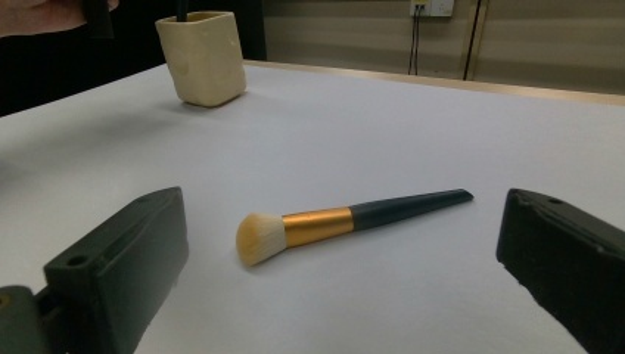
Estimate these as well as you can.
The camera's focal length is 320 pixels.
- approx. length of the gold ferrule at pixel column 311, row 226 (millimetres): 44
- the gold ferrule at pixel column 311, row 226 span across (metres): 0.02
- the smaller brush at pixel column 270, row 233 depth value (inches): 8
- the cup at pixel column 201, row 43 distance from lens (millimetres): 385
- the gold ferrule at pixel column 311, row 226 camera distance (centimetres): 21
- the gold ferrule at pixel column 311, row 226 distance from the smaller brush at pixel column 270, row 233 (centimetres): 3
